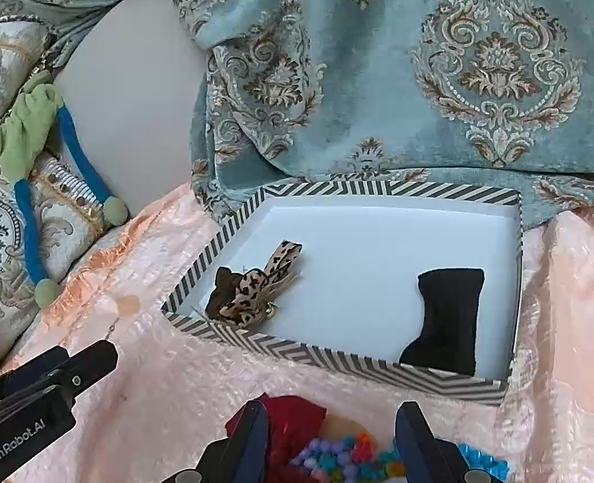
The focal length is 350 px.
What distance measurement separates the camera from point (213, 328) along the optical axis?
306 mm

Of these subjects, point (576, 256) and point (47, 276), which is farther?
point (47, 276)

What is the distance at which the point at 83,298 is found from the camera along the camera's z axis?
0.51m

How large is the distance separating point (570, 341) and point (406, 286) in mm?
154

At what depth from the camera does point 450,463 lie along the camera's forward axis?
0.07 m

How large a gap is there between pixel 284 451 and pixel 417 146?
37.1 cm

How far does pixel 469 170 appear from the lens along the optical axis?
39.4 cm

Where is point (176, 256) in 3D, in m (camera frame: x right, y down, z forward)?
(-0.176, 0.016, 0.498)

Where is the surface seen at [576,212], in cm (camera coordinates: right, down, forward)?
(30.2, -5.1, 30.0)

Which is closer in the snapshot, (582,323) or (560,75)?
(582,323)

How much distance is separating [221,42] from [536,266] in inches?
18.91

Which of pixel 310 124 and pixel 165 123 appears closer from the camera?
pixel 310 124

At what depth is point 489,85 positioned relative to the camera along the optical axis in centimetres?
35.5

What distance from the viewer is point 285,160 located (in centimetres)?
52.0

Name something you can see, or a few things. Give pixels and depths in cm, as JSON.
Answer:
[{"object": "teal patterned blanket", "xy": [465, 60], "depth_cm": 35.8}]

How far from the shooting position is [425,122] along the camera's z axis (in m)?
0.40

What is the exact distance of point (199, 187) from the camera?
0.55 meters

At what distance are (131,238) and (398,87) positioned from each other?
0.53m
